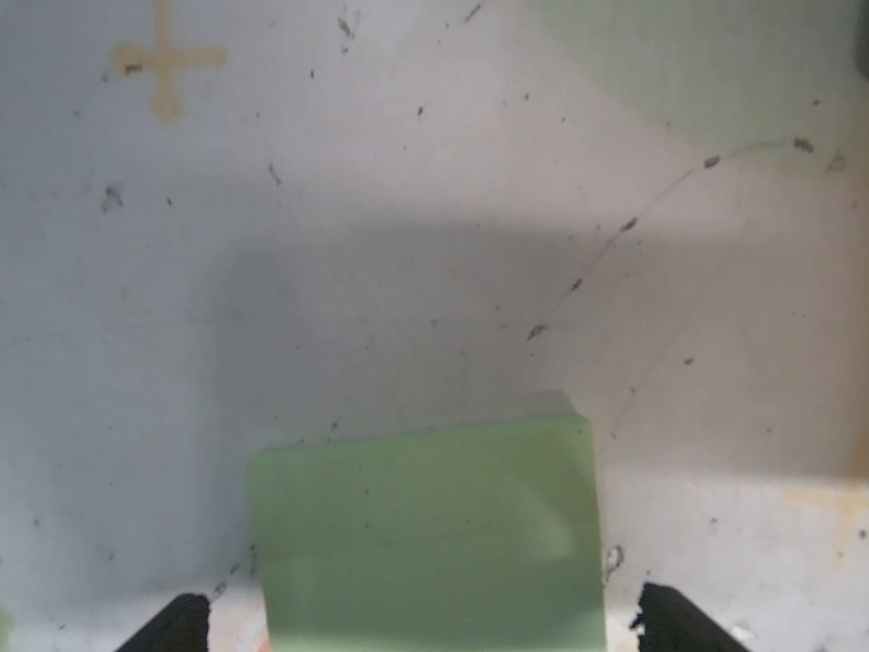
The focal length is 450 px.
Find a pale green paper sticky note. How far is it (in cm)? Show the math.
Location: (426, 542)
Edges: (265, 598), (599, 563)
Apparent size = √((599 - 265)² + (598 - 563)²) = 336 px
Physical size ≈ 8.0 cm
Distance = focal length × physical size / apparent size = 450 × 8.0 / 336 = 10.7 cm
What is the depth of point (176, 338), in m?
0.10
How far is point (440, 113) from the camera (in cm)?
9.9
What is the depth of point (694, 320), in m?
0.10
